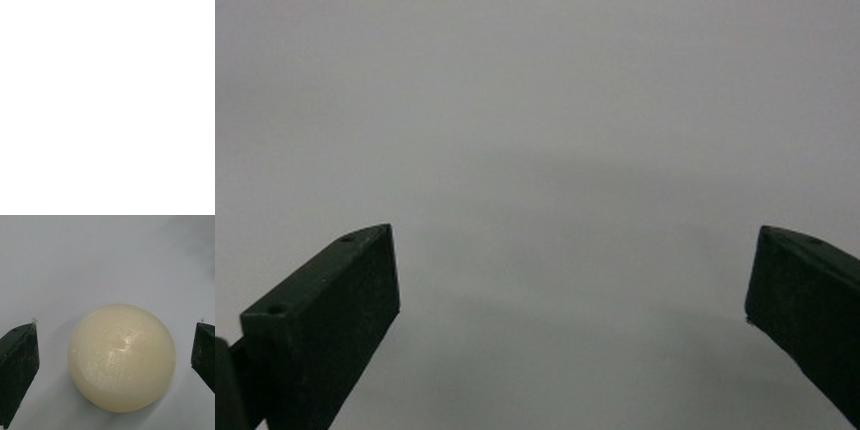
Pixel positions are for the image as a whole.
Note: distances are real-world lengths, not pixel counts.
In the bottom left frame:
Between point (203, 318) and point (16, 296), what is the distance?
0.166m

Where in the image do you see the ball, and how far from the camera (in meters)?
(122, 358), 0.110 meters

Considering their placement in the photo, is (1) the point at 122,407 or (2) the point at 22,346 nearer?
(2) the point at 22,346

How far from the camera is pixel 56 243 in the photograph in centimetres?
20.9

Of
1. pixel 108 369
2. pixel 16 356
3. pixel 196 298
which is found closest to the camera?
pixel 16 356

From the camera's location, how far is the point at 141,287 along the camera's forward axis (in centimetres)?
18.8

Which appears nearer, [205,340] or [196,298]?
[205,340]

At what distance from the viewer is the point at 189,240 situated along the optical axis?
22.8 centimetres

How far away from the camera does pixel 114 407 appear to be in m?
0.109

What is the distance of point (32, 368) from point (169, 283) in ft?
0.497

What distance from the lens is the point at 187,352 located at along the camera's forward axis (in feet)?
0.519

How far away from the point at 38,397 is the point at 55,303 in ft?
0.259

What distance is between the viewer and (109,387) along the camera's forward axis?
106 millimetres

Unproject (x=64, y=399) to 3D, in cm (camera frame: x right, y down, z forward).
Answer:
(-2.9, 5.2, 13.2)

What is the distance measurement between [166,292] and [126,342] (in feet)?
0.307

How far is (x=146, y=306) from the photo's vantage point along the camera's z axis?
0.177 metres

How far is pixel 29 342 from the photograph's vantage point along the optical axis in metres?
0.086

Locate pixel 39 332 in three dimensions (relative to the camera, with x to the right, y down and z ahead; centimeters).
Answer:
(-5.5, 0.8, 15.6)
